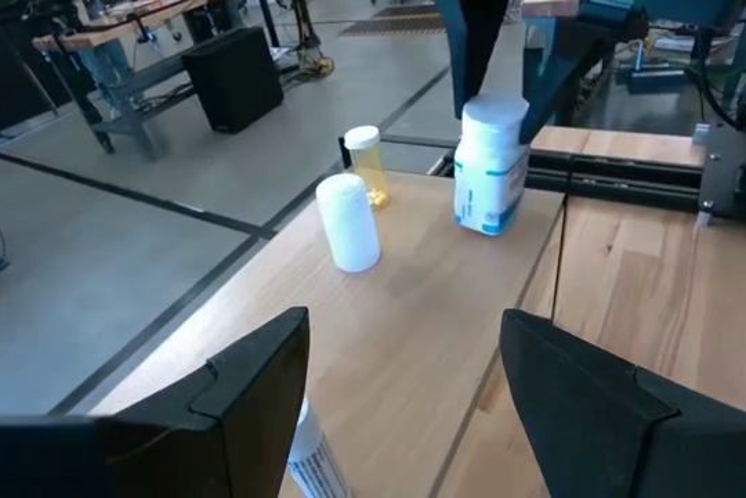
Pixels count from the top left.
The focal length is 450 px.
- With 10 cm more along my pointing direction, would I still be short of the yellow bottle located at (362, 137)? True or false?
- True
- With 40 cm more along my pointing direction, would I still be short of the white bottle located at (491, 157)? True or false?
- False
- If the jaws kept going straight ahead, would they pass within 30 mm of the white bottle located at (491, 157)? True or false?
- False
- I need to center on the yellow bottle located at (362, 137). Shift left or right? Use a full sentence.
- The yellow bottle located at (362, 137) lies to the gripper's left.
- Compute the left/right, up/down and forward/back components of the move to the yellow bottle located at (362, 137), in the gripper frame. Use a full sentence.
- In gripper coordinates, the offset from the fingertips to the yellow bottle located at (362, 137) is 1.9 cm left, 2.2 cm up and 24.8 cm forward.
